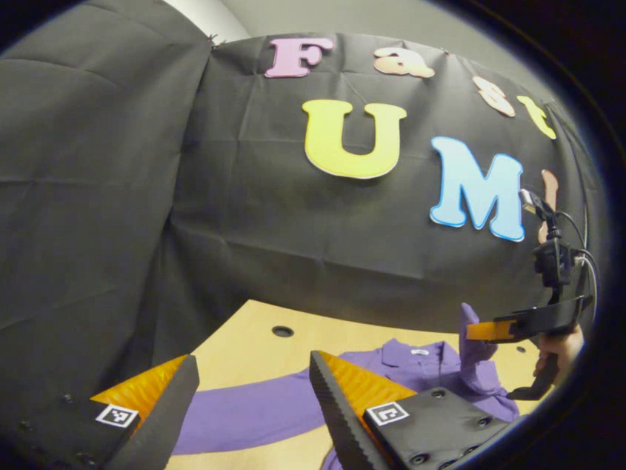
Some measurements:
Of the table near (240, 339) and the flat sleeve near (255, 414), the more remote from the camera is the table.
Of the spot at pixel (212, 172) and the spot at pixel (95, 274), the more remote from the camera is the spot at pixel (212, 172).
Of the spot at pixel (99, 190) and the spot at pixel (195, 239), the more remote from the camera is the spot at pixel (195, 239).
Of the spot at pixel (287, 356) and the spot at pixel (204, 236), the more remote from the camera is the spot at pixel (204, 236).
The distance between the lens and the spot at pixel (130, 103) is 28.0 cm.
